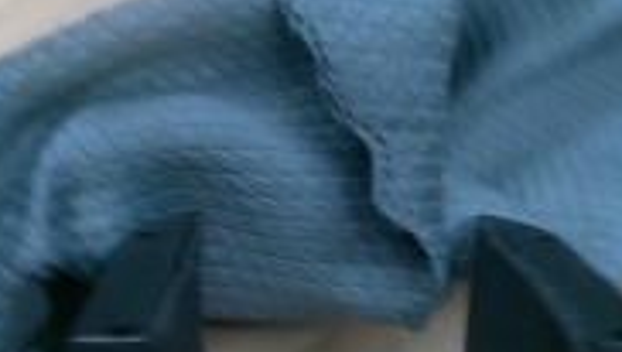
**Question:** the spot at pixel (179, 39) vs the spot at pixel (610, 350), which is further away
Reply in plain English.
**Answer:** The spot at pixel (179, 39) is further.

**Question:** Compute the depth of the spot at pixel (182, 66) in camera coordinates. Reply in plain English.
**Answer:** Its depth is about 3.7 in.

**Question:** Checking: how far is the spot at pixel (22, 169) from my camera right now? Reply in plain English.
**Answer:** I'd estimate 3.6 in.

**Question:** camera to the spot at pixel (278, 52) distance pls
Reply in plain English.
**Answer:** The depth is 3.6 in.

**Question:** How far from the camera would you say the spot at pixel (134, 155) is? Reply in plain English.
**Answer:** The spot at pixel (134, 155) sits about 3.5 in away.

